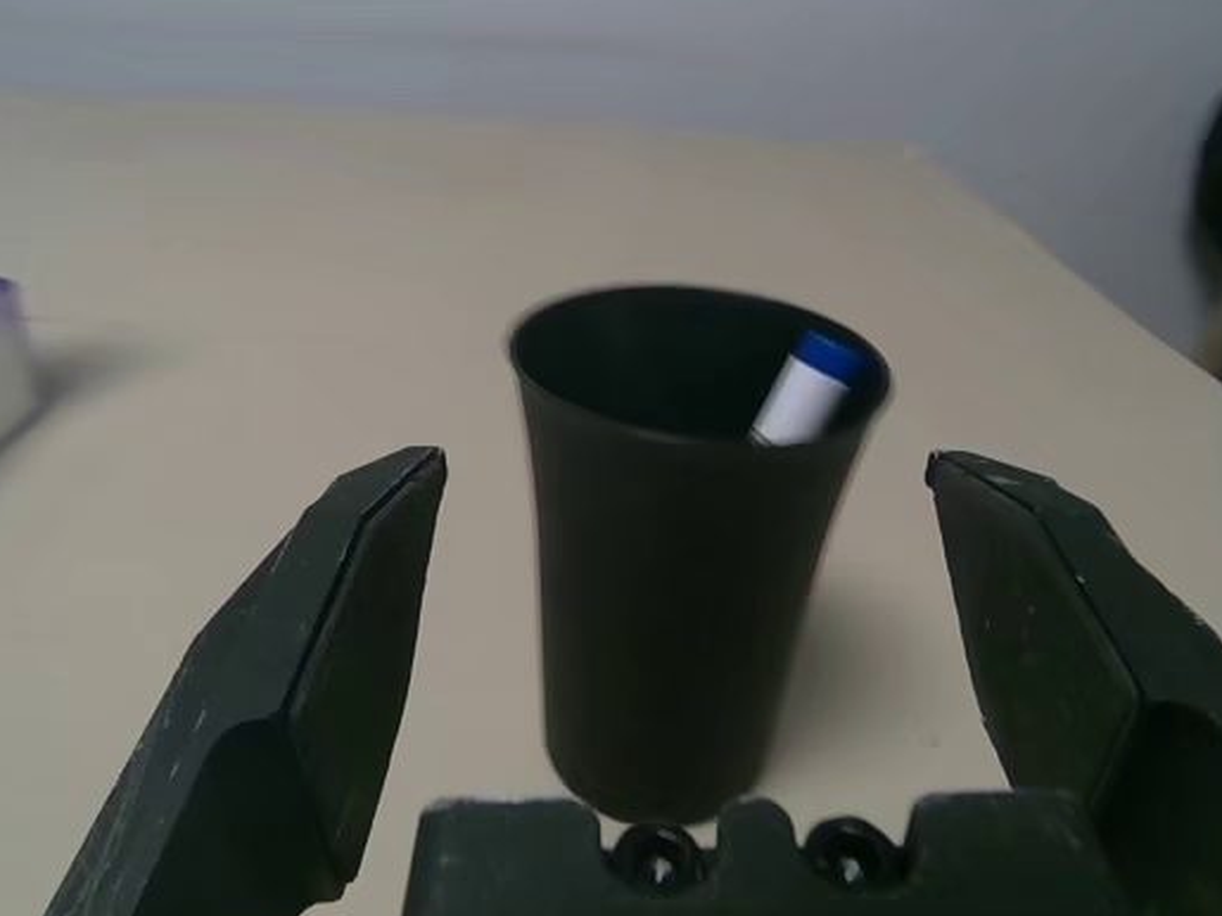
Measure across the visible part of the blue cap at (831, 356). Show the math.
Physical span: about 1.5 cm
Edge pixels: (801, 342), (858, 370)
Apparent span = sqrt((858 - 801)^2 + (370 - 342)^2) = 64 px
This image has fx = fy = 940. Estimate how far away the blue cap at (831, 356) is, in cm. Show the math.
Depth = focal length * physical span / apparent span = 940 * 1.5 / 64 = 22.0 cm
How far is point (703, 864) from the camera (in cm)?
6.2
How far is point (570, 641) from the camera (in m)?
0.216
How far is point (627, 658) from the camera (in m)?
0.205
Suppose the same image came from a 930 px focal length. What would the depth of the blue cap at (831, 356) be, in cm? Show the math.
Depth = focal length * physical span / apparent span = 930 * 1.5 / 64 = 21.8 cm
